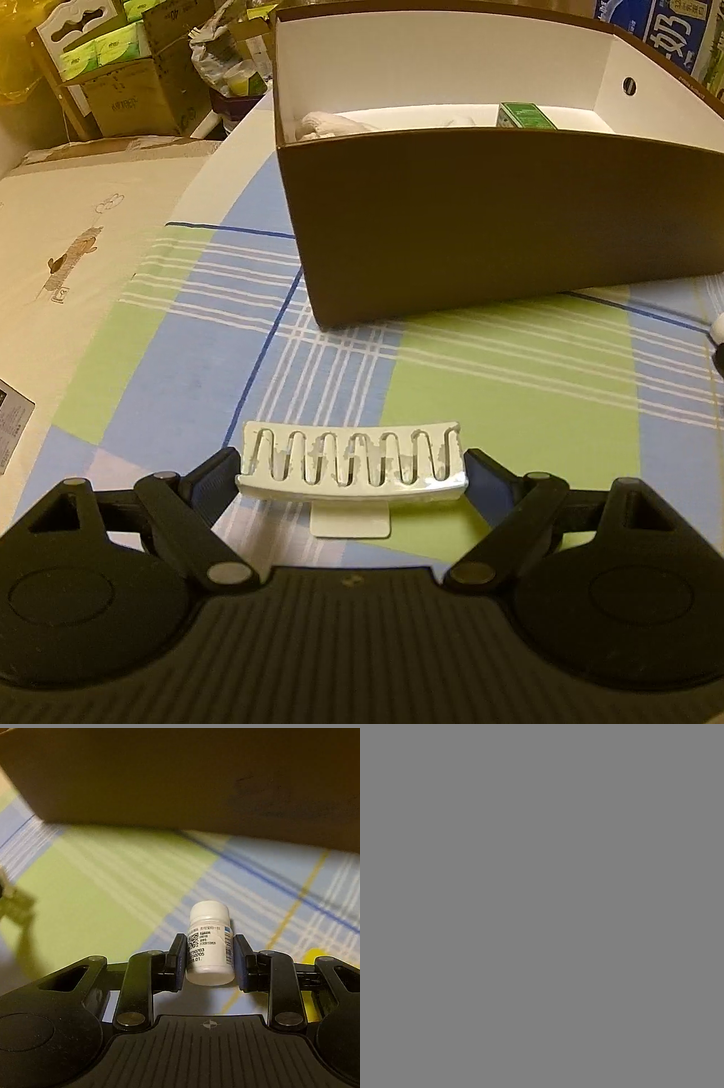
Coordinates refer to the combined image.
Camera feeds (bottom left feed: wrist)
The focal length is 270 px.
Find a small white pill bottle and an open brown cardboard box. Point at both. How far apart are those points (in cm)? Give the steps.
Small white pill bottle: pixel (211, 941), depth ≈ 12.7 cm
Open brown cardboard box: pixel (211, 772), depth ≈ 15.5 cm
Difference across the image ≈ 9.4 cm
Depth difference = 15.5 − 12.7 = 2.8 cm
Total distance = √(difference across the image² + depth difference²) = √(9.4² + 2.8²) = 9.8 cm
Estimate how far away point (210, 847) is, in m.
0.205
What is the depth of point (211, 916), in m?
0.138
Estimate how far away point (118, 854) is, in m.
0.210
